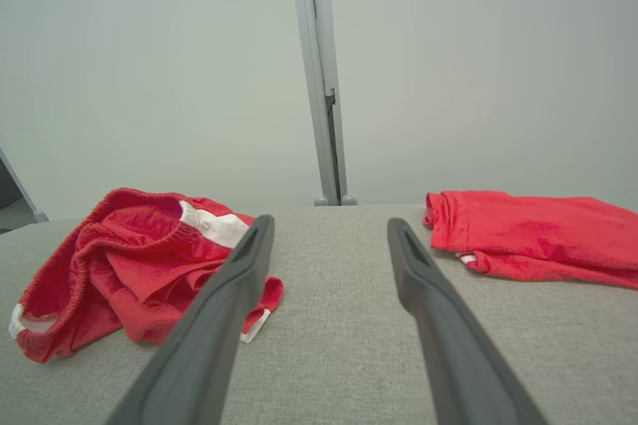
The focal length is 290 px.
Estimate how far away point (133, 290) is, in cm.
21.3
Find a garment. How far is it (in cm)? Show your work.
Position in the image: (124, 275)
Edge pixels: (62, 356), (184, 197)
Size in the image = √((184 − 62)² + (356 − 197)²) = 200 px
Actual size ≈ 16.2 cm
Depth = focal length × actual size / size in the image = 290 × 16.2 / 200 = 23.5 cm
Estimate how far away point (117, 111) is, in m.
0.71
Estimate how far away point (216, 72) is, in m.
0.63
